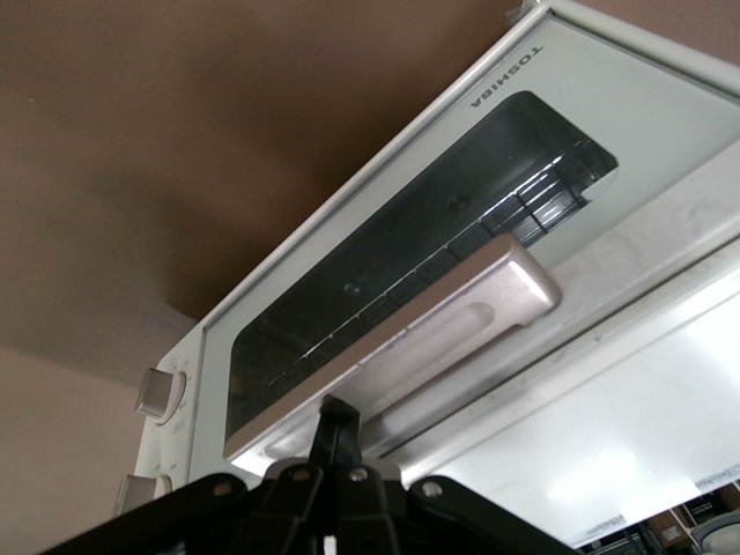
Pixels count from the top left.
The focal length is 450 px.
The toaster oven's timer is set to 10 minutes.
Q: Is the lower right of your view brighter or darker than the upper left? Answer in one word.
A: Brighter
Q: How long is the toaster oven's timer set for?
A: 10 minutes
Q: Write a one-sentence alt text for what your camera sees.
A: A robot gripper reaches toward the handle of a white Toshiba toaster oven, seen at a tilted angle.
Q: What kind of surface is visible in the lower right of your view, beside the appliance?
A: A shiny white surface
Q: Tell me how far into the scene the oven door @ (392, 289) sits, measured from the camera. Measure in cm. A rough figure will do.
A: 28 cm
